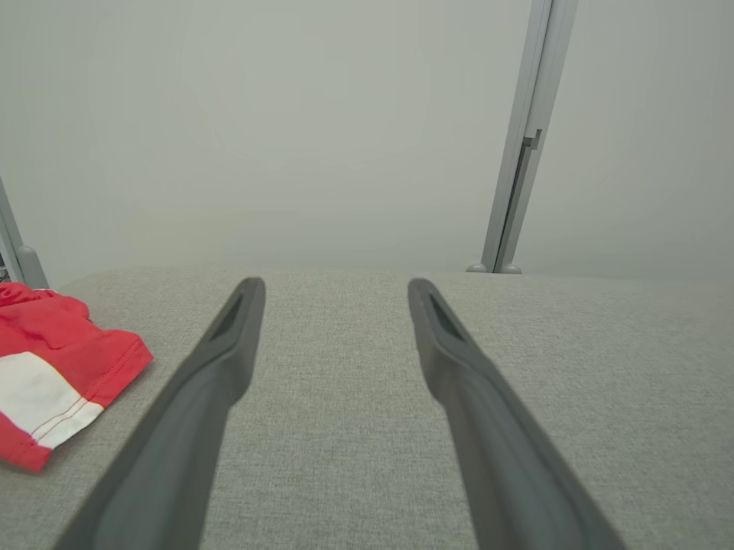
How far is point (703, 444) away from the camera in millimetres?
241

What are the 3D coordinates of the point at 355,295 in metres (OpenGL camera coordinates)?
(-0.012, -0.022, -0.397)

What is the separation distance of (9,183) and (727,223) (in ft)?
4.629

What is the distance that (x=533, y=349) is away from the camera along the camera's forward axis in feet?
1.050

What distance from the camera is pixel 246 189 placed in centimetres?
69.7

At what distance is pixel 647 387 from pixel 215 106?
694 millimetres

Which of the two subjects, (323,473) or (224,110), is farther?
(224,110)

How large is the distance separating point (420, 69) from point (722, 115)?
1.712ft

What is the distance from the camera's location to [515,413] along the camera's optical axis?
0.219 feet

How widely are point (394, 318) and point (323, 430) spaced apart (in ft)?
0.458

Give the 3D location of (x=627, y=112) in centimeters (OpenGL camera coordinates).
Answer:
(44.0, 27.5, -63.5)

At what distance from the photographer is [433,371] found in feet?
0.276

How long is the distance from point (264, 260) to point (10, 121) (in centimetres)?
53.8

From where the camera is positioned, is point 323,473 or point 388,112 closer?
point 323,473

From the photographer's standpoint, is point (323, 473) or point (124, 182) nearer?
point (323, 473)

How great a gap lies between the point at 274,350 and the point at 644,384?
285mm

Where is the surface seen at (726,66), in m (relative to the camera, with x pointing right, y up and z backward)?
(0.587, 0.340, -0.598)

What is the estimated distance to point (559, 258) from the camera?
30.12 inches

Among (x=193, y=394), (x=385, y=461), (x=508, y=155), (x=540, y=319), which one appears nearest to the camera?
(x=193, y=394)

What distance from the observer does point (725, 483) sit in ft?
0.720

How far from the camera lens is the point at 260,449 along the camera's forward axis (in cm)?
22.6

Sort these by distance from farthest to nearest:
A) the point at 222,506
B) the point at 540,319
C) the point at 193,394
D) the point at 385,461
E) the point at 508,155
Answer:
1. the point at 508,155
2. the point at 540,319
3. the point at 385,461
4. the point at 222,506
5. the point at 193,394

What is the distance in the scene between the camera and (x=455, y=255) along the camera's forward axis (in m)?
0.760
